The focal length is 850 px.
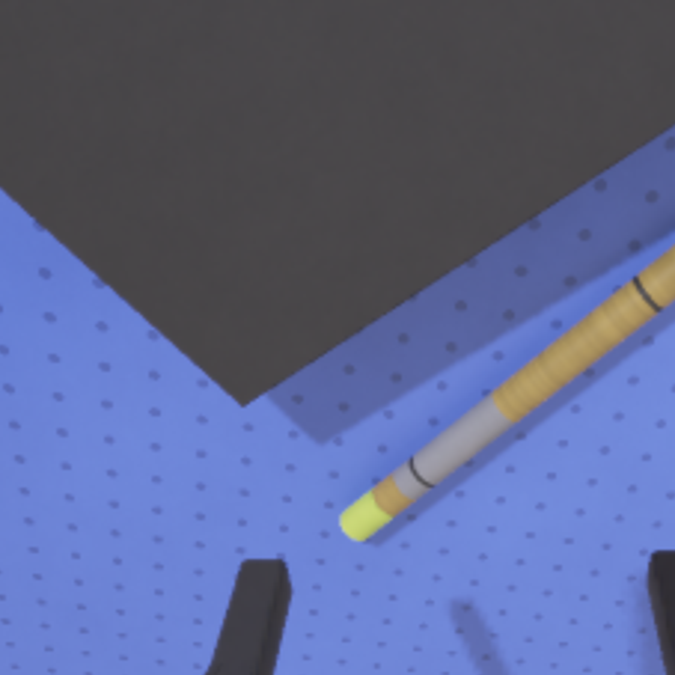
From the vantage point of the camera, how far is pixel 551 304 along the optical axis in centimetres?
18.2

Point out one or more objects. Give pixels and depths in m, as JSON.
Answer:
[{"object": "pen", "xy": [572, 355], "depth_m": 0.178}]

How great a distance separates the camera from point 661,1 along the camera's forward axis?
4.98 inches

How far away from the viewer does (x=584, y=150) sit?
14.0 centimetres

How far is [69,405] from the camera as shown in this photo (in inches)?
8.42
